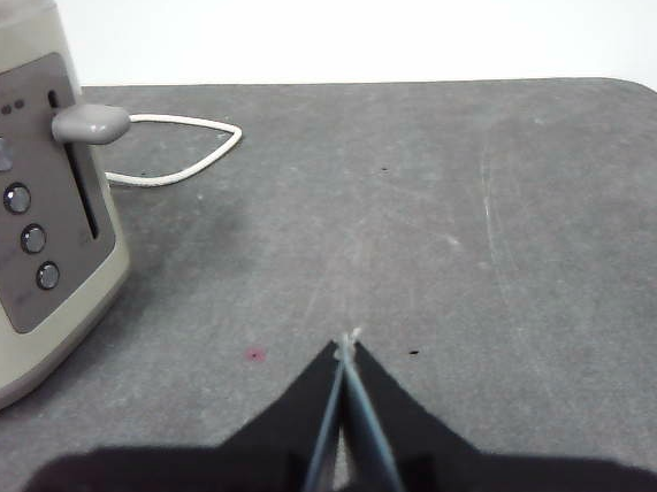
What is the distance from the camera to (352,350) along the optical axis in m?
0.121

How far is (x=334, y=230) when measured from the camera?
15.87 inches

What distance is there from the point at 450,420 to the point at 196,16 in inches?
24.33

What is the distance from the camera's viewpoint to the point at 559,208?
41.7 centimetres

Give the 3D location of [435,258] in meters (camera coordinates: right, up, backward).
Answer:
(0.077, -0.009, -0.368)

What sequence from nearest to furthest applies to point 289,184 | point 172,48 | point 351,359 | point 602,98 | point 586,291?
1. point 351,359
2. point 586,291
3. point 289,184
4. point 602,98
5. point 172,48

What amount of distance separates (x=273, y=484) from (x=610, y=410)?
0.834 ft

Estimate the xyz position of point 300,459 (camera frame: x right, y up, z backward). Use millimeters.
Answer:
(-4, -29, -70)

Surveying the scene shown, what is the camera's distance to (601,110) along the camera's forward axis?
0.601 meters

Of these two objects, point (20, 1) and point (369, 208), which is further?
point (369, 208)

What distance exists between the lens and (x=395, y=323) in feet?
1.027

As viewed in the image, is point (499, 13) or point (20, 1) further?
point (499, 13)

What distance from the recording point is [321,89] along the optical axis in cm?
70.2

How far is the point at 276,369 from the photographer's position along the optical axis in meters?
0.286

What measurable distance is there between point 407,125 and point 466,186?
15.3 cm

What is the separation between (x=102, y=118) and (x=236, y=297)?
0.136 metres

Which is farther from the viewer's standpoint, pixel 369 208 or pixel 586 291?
pixel 369 208

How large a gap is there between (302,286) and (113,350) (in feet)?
0.386

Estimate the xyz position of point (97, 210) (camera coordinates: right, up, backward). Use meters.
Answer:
(-0.126, 0.019, -0.290)

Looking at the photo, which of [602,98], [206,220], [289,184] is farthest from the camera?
[602,98]

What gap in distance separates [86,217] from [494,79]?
0.600m

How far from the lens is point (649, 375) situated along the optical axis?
10.64 inches

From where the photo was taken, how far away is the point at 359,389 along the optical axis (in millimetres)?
101
